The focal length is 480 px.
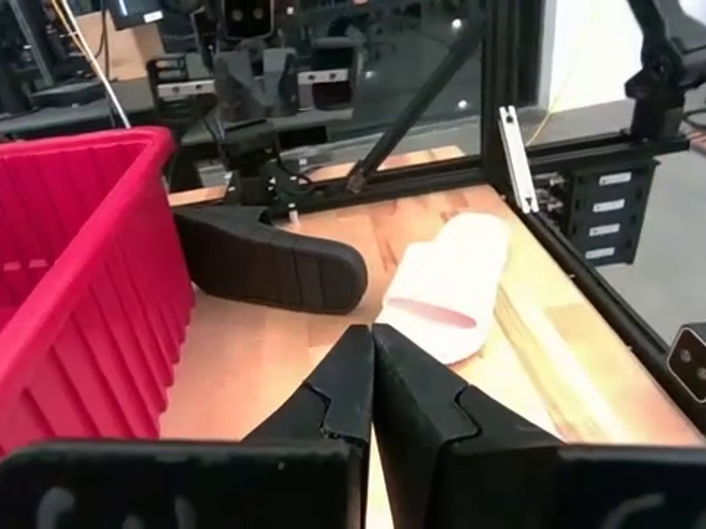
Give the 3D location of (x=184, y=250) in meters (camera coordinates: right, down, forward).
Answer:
(-0.206, -0.017, 0.567)

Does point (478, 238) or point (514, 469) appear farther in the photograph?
point (478, 238)

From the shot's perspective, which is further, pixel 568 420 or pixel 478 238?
pixel 478 238

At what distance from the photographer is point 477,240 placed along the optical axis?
0.554 metres

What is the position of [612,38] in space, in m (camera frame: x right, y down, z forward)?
(1.812, -1.584, 3.469)

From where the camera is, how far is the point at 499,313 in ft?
1.662

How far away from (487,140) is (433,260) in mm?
331

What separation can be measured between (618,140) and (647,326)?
1.463 feet

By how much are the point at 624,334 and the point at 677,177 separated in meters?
2.719

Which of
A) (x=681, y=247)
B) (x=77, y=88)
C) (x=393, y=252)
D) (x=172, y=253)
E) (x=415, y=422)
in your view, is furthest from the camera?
(x=681, y=247)

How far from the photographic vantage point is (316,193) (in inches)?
30.77

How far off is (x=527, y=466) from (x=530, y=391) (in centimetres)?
41.1

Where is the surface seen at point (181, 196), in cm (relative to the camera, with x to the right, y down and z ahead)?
(-33.3, -13.3, 90.0)

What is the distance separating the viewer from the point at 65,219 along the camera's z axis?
544mm

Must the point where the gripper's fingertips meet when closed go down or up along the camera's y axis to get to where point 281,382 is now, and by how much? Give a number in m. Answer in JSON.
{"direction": "down", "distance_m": 0.096}

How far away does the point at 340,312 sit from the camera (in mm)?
531

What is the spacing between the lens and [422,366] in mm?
84

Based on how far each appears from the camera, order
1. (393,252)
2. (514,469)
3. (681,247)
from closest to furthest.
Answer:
1. (514,469)
2. (393,252)
3. (681,247)

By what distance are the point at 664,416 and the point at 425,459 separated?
40.1 cm

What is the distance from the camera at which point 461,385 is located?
0.248 feet

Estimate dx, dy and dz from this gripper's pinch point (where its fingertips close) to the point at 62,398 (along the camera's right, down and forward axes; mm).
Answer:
(-170, 58, 152)

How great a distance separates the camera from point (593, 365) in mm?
433

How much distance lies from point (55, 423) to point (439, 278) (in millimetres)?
346

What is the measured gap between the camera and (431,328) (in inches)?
18.10

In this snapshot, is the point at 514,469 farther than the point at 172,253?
No

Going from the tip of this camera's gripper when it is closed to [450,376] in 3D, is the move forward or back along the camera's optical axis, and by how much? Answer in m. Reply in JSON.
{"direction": "back", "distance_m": 0.031}

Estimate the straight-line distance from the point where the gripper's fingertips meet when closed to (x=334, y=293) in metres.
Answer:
0.407
